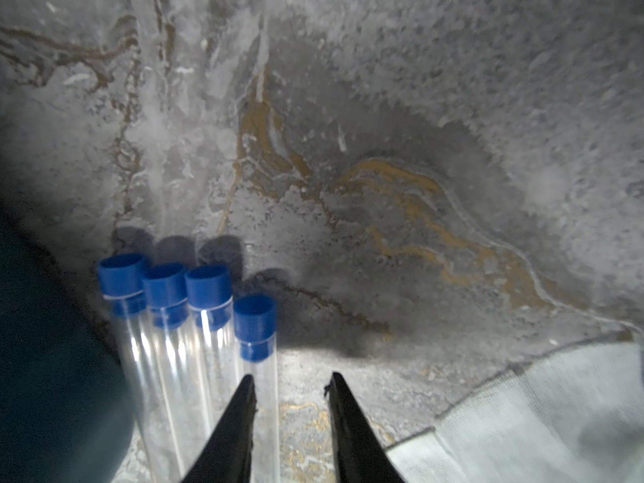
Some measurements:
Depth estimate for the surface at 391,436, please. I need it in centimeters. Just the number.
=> 12.0
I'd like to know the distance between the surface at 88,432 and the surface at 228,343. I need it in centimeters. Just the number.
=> 5.6
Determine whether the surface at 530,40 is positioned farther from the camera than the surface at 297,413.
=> no
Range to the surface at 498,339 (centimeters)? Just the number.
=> 10.8
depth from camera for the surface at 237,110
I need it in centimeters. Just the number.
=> 8.6
